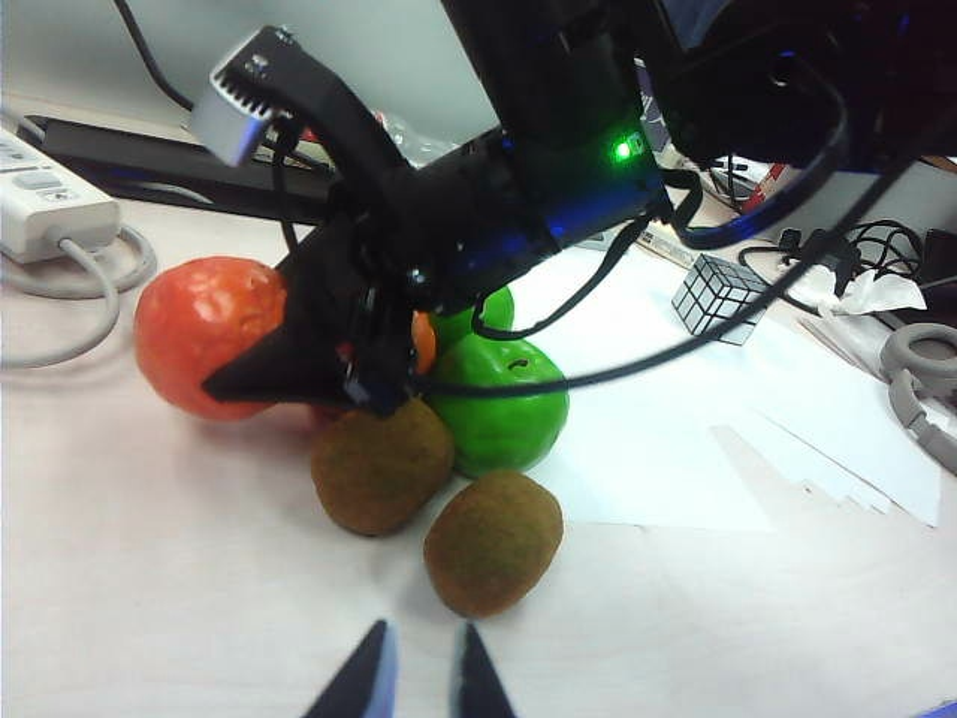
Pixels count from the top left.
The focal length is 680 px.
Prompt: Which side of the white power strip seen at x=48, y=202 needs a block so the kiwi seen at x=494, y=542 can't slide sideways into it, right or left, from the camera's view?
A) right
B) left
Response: A

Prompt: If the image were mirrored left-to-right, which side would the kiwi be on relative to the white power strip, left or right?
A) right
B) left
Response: B

